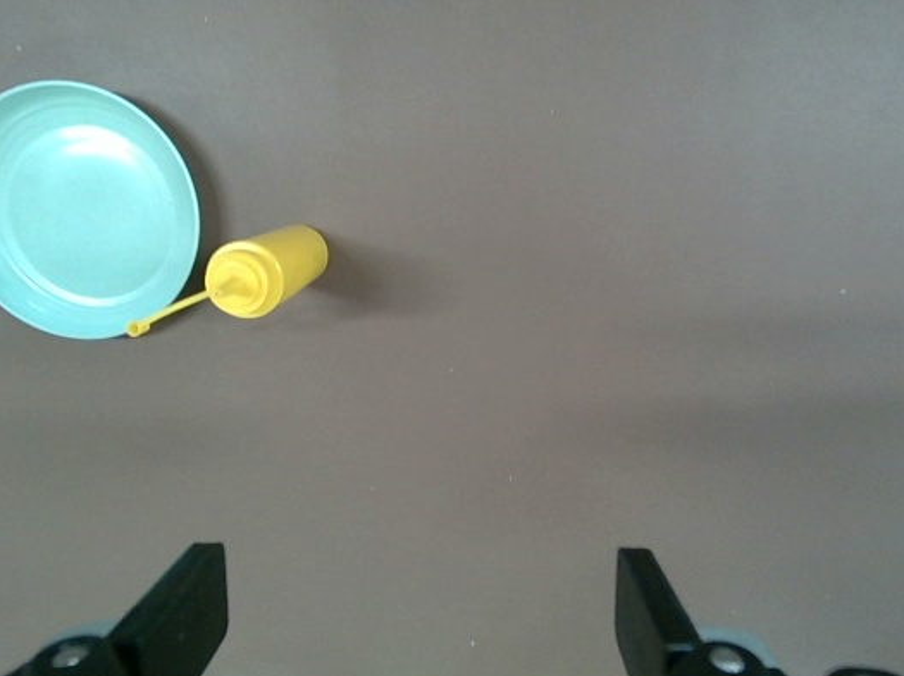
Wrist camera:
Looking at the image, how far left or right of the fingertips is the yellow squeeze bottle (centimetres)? Left: 11.4 cm
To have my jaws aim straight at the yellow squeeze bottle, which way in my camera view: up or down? Up
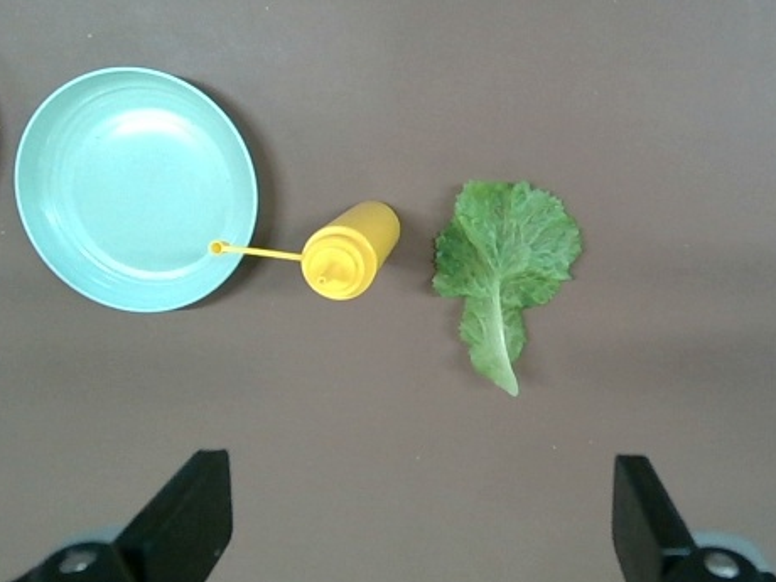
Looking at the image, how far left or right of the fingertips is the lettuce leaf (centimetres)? Right: 4.3 cm
